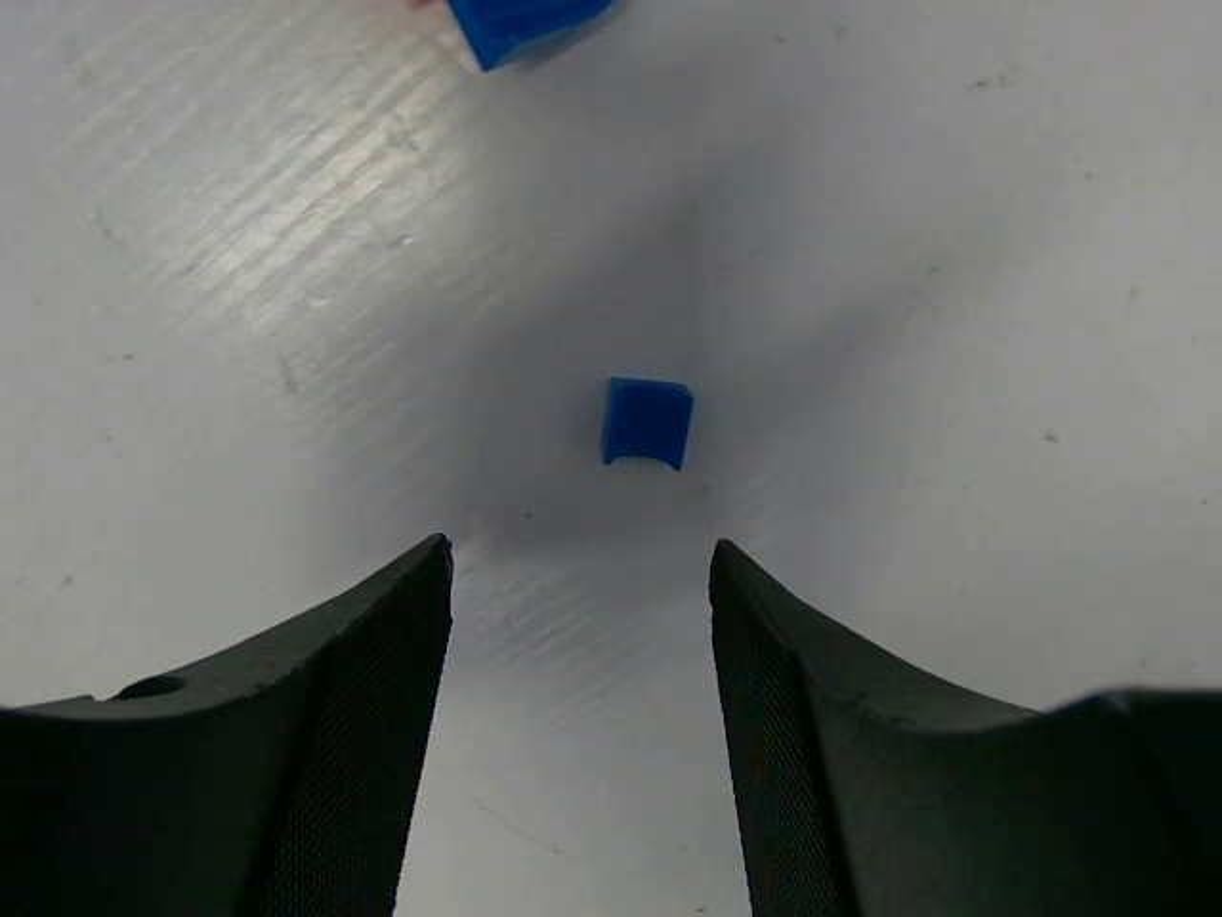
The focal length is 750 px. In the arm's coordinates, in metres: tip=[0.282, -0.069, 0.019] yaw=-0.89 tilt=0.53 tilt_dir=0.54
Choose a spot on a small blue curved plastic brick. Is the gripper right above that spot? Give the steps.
Small blue curved plastic brick: at (646, 425)
Spot straight below the gripper: (576, 523)
Gap right in the image ≈ 0.014 m
Gap up in the image ≈ 0.023 m
Image right, in the arm's axes = (cos(yaw), sin(yaw)) = (cos(-0.89), sin(-0.89)) = (0.629, -0.777)
Image up, in the arm's axes = (-sin(yaw), cos(yaw)) = (0.777, 0.629)
Move = gap right · image right + gap up · image up = 0.014 · (0.629, -0.777) + 0.023 · (0.777, 0.629) = (0.027, 0.004) m
New position = tip + move = (0.282, -0.069) + (0.027, 0.004) = (0.309, -0.065) m
Distance to move = √(0.027² + 0.004²) = 0.027 m
Lined up (within 0.02 m)? 0.027 ≥ 0.02, so no
